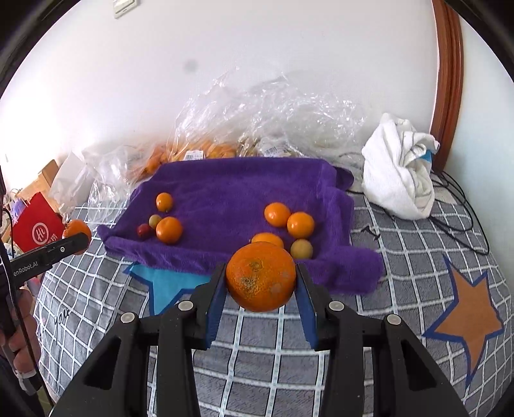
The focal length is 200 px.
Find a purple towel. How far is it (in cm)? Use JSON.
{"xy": [231, 192], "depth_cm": 33.2}
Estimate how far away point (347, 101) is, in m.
0.288
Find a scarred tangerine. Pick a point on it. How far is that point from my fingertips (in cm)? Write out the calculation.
Where the fingertips would meet: at (262, 273), depth ≈ 12.9 cm
Scarred tangerine: at (261, 281), depth ≈ 9.6 cm
Ahead = object depth - fingertip depth = 9.6 - 12.9 = -3.3 cm
Right of the fingertips ≈ -0.1 cm
Down from the fingertips ≈ -0.5 cm
Distance = √(ahead² + right² + down²) = √((-3.3)² + (-0.1)² + (-0.5)²) = 3.3 cm
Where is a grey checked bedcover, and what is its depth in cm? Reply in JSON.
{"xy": [402, 257], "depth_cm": 20.9}
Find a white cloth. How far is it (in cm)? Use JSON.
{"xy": [398, 173], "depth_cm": 22.9}
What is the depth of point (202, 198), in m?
0.332
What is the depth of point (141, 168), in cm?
37.9
